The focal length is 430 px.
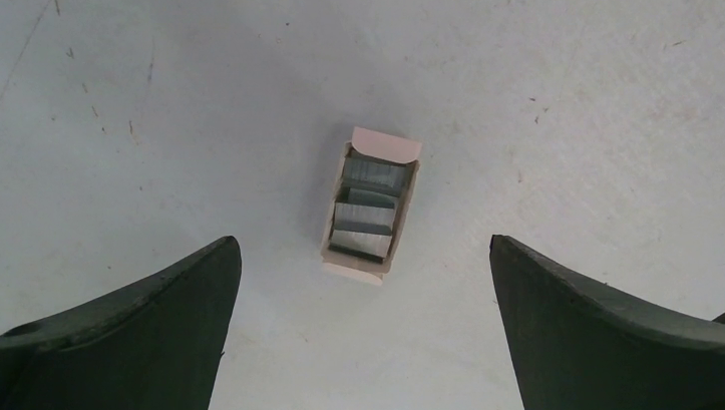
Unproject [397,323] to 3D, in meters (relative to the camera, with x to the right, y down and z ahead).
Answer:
(0.017, 0.058, 0.215)

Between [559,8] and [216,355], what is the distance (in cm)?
17.3

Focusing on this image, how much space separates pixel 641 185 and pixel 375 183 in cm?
11.4

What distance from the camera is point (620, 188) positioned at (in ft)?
0.597

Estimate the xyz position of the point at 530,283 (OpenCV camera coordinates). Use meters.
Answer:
(0.044, 0.020, 0.112)

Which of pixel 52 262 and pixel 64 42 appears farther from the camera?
pixel 52 262

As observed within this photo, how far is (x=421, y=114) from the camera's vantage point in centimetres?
18.2

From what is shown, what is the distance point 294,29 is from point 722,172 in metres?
0.188

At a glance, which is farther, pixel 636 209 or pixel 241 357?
pixel 241 357

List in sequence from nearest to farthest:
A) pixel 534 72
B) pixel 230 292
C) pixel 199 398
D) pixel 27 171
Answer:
1. pixel 199 398
2. pixel 230 292
3. pixel 534 72
4. pixel 27 171

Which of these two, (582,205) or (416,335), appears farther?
(416,335)

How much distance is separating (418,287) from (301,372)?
0.264 feet

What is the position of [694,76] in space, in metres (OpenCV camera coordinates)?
(0.131, -0.051, 0.165)

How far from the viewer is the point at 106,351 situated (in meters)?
0.075

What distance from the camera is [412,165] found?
0.592 feet

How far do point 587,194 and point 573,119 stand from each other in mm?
34

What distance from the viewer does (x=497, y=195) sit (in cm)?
18.9

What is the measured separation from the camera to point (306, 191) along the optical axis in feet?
0.653

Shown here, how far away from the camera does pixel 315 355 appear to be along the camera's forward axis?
226mm

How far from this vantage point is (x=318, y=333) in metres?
0.222

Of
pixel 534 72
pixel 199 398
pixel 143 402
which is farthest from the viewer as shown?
pixel 534 72

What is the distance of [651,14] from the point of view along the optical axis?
160 millimetres
